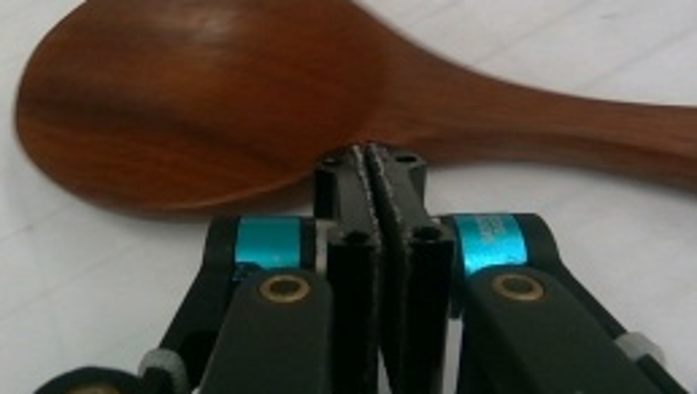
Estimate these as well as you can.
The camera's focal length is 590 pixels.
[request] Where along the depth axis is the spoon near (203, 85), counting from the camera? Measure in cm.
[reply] 13.0
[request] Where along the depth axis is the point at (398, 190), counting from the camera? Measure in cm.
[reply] 8.1
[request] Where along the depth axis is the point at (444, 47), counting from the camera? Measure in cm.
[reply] 14.5
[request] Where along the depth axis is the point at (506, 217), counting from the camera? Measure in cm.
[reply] 8.0
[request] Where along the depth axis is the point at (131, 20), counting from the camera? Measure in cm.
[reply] 15.0
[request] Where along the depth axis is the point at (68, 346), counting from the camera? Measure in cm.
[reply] 12.0
